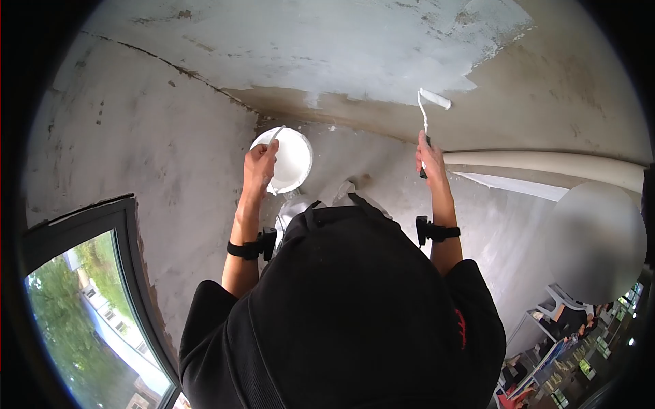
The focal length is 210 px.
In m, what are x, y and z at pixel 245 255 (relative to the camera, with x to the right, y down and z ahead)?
(-0.177, 0.073, 0.366)

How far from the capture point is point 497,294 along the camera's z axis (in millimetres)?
1836

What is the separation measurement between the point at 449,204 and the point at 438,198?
0.028 metres

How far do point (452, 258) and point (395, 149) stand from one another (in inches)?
45.45

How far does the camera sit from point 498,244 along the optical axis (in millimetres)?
1637

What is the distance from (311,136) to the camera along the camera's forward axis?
4.645 ft

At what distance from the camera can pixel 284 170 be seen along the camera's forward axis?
66.7 cm

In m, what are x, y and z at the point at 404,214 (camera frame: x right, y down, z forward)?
(0.503, -0.019, 1.552)

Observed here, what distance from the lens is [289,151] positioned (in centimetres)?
64.8

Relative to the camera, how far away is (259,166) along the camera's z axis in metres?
0.368

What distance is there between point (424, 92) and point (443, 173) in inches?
11.04

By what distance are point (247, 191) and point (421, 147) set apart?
396 mm

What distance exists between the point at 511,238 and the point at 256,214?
7.635 feet

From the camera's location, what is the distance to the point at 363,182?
146.7cm

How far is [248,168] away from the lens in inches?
14.73

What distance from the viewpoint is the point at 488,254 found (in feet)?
5.421

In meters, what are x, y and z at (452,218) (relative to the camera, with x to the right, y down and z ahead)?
(0.260, 0.004, 0.431)
